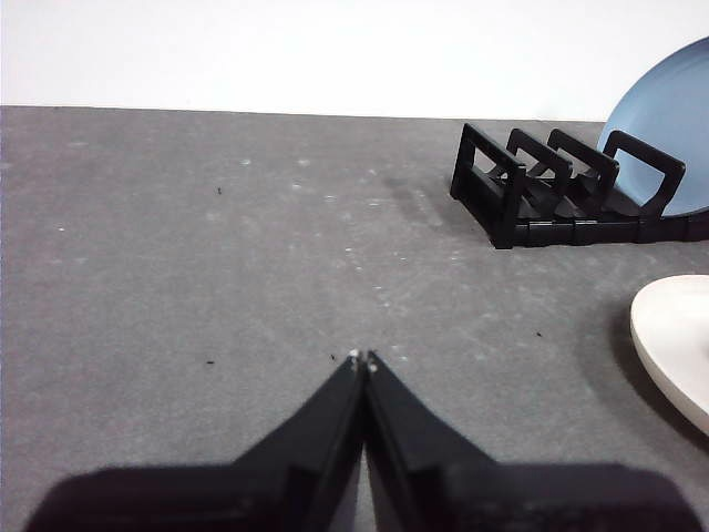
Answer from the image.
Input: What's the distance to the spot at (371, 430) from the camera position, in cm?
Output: 10.6 centimeters
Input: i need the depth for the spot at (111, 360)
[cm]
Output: 29.4 centimeters
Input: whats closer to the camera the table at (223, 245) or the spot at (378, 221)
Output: the table at (223, 245)
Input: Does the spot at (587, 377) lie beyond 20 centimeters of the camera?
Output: yes
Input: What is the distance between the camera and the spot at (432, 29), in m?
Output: 0.740 meters
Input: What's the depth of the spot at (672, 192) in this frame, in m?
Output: 0.467 meters
